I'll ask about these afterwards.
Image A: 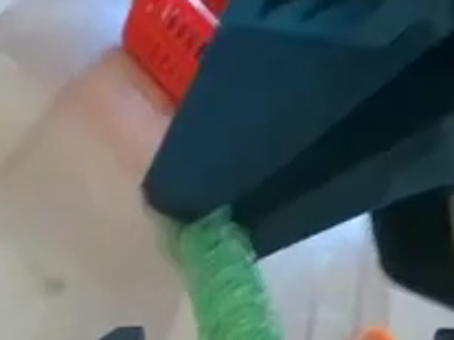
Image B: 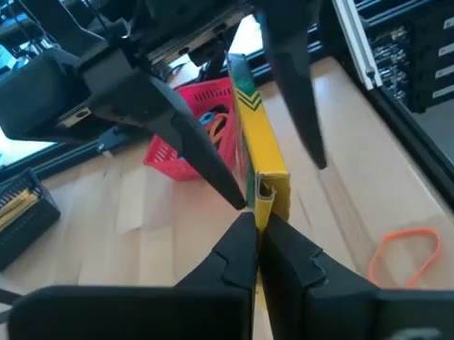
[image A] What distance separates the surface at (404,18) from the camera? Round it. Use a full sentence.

The surface at (404,18) appears at a camera distance of 4 in.

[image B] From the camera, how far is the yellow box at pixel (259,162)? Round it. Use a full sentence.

The yellow box at pixel (259,162) lies at roughly 4 in from the camera.

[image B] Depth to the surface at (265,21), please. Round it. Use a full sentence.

The distance between the lens and the surface at (265,21) is 5 in.

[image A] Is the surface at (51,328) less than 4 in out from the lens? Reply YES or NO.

NO

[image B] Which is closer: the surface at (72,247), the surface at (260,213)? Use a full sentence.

Of the two, the surface at (72,247) and the surface at (260,213), the one nearest the camera is the surface at (260,213).

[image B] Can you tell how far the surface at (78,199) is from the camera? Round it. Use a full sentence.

As far as I can tell, the surface at (78,199) is 20 in from the camera.

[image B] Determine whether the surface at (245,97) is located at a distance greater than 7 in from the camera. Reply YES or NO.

NO

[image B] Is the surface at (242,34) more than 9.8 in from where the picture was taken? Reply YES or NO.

YES

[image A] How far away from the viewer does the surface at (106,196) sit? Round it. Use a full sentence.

The camera sees the surface at (106,196) at a depth of 13 in.

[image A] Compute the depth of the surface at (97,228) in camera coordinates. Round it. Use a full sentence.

As far as I can tell, the surface at (97,228) is 12 in from the camera.

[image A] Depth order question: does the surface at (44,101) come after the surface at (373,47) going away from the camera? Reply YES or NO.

YES

